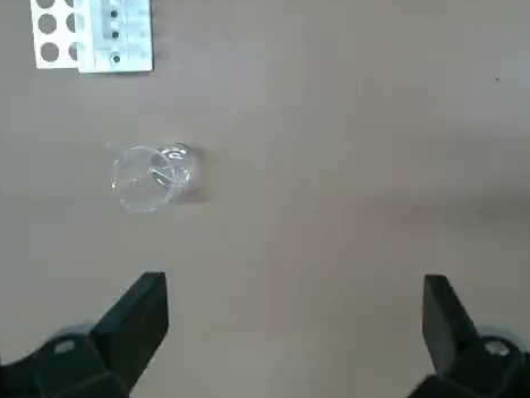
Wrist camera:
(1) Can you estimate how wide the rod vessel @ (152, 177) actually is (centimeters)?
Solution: About 8.7 cm across.
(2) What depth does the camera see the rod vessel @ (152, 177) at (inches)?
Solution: Depth: 24.4 in.
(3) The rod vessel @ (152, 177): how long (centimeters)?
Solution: 12.3 cm end to end.
